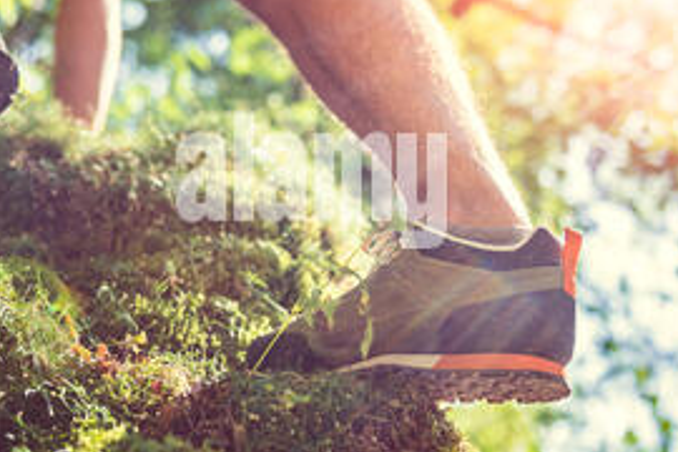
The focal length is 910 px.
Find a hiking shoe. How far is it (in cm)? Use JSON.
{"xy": [450, 322], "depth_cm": 77.2}
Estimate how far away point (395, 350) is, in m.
0.782
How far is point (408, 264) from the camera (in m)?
0.806
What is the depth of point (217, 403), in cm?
78.4
